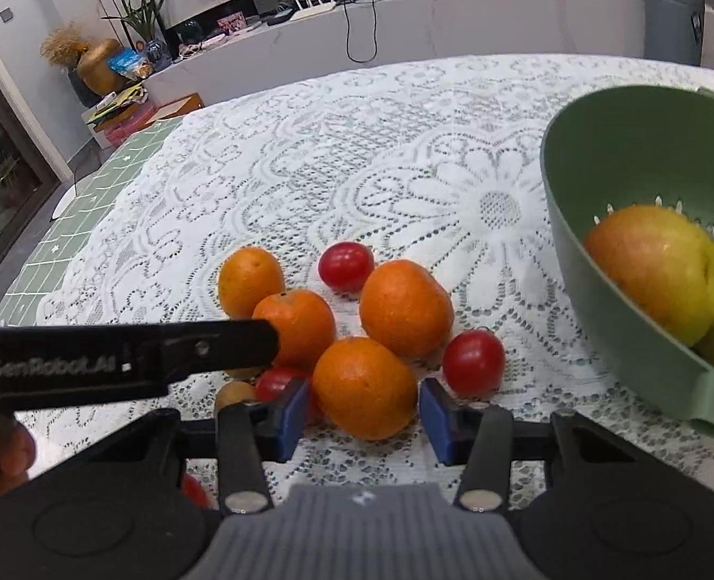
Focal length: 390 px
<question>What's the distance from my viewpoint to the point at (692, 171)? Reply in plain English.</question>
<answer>From where the picture was taken, the point at (692, 171) is about 18.0 centimeters away.</answer>
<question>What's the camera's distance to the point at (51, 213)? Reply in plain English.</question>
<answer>The depth of the point at (51, 213) is 184.2 centimeters.</answer>
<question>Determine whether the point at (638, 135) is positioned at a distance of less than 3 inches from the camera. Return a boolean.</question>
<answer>false</answer>
